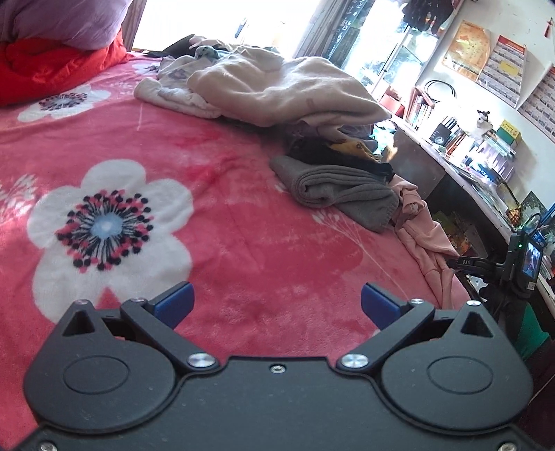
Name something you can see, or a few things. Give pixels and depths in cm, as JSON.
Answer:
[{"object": "pink garment", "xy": [427, 239], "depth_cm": 45.9}, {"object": "grey garment", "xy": [340, 187], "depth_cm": 45.9}, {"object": "red flowered blanket", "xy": [242, 226], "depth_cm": 34.2}]

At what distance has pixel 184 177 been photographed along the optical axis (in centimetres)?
35.5

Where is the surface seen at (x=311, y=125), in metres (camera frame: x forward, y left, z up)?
(0.457, -0.064, 0.187)

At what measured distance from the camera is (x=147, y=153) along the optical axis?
0.36 meters

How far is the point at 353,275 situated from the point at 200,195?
0.25 m

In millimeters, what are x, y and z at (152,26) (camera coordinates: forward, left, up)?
(2105, 1469, 2324)

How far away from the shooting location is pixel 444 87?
134.7cm

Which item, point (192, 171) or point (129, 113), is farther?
point (129, 113)

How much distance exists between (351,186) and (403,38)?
156.6 centimetres

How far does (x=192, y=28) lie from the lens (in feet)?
7.81

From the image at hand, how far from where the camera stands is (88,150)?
304mm

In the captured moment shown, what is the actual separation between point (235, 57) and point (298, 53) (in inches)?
67.81

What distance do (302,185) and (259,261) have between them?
0.499ft

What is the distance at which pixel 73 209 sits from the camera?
0.23 meters

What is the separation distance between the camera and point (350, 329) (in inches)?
11.45

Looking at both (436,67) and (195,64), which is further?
(436,67)

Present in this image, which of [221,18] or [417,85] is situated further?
[221,18]

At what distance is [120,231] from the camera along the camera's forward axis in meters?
0.25
